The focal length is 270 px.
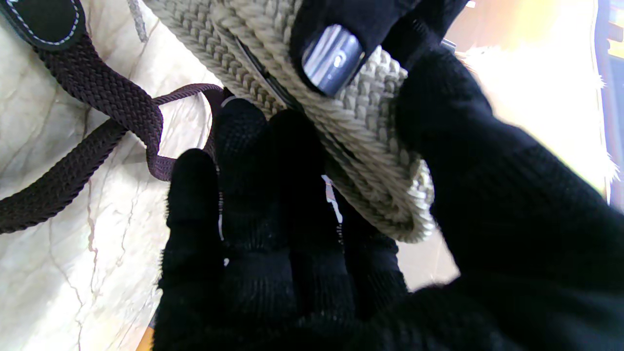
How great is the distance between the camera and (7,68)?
0.12 m

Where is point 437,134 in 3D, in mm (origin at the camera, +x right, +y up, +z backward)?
(32, 10, -67)

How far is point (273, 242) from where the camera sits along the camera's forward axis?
3.52 inches

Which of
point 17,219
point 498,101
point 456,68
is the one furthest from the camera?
point 498,101

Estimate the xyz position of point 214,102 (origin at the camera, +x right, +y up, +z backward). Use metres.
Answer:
(-0.108, 0.082, -0.297)

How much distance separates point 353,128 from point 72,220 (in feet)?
0.75

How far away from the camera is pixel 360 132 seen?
8.3 centimetres

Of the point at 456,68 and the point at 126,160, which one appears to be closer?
the point at 456,68

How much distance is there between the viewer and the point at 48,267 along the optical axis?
0.19 metres

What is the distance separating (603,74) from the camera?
551mm

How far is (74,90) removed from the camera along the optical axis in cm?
14.9

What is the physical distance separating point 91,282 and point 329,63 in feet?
0.97

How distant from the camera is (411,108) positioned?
0.246 ft

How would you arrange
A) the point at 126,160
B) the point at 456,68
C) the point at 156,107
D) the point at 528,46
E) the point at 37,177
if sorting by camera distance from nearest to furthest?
the point at 456,68 < the point at 37,177 < the point at 156,107 < the point at 126,160 < the point at 528,46

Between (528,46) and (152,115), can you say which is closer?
(152,115)

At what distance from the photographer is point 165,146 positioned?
0.896 ft

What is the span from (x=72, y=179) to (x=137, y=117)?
52mm

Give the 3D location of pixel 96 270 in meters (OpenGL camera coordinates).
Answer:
(-0.198, -0.088, -0.242)

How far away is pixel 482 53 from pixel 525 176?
0.67 meters

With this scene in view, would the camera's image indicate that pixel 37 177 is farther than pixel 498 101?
No

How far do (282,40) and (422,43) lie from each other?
0.07m

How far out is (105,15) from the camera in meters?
0.16

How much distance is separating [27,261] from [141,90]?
0.14 m
